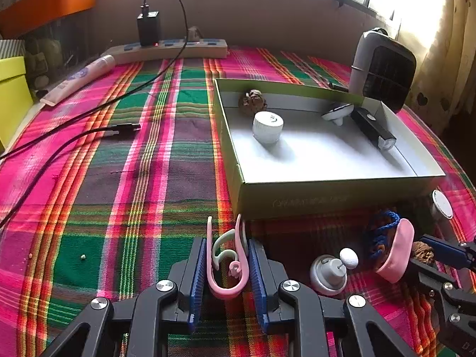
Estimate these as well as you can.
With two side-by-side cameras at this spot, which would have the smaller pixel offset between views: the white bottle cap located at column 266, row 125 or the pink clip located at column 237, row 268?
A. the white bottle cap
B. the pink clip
A
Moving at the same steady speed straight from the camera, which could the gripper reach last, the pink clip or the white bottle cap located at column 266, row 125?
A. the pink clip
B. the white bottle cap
B
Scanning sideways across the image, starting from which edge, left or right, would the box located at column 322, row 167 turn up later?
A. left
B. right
A
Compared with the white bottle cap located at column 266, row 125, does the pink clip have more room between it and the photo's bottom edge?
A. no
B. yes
A
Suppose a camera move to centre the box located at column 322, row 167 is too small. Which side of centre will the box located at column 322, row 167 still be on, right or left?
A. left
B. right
B
